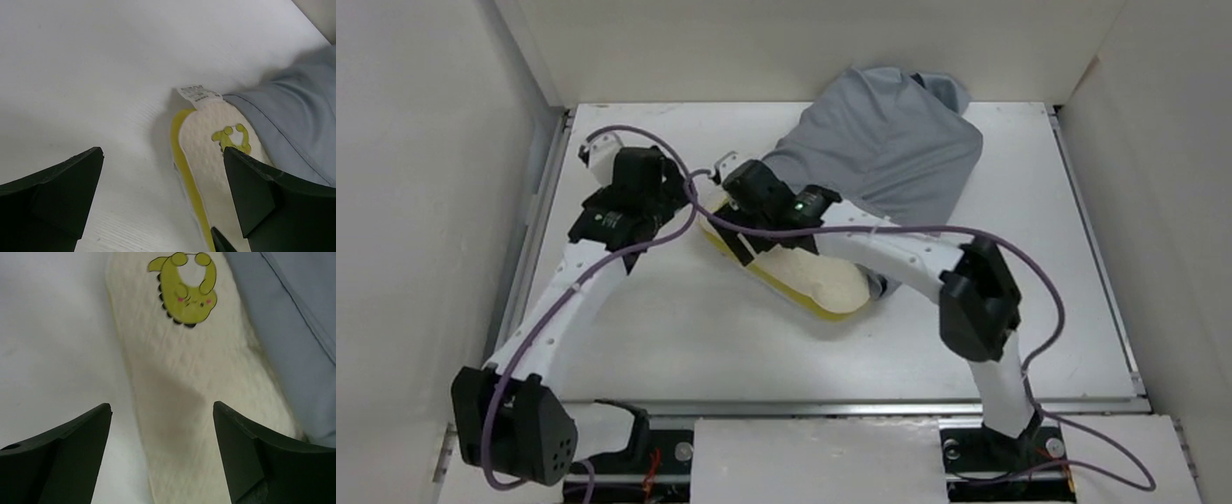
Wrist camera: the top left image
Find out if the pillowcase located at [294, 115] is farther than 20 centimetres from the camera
Yes.
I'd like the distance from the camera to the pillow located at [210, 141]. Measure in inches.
Roughly 10.4 inches from the viewpoint.
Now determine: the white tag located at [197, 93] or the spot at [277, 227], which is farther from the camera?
The white tag located at [197, 93].
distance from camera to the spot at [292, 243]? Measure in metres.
0.071 metres, roughly.
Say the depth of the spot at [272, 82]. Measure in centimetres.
About 35.6 centimetres from the camera.
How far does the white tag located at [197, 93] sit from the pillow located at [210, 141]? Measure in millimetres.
Somewhere around 81 millimetres.
